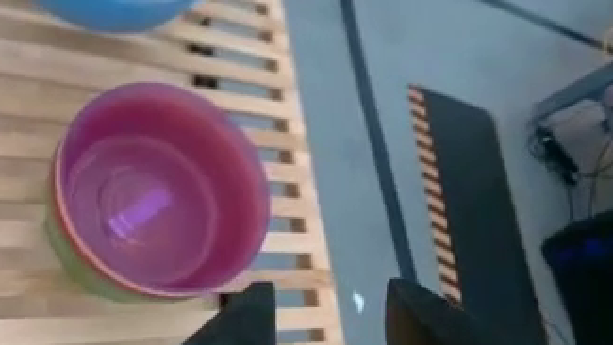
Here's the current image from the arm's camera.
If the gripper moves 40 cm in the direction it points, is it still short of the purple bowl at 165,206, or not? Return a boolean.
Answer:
false
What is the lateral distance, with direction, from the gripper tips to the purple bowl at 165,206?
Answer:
For the purple bowl at 165,206: 7 cm left.
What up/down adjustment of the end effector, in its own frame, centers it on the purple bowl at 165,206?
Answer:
You'd move 7 cm down.
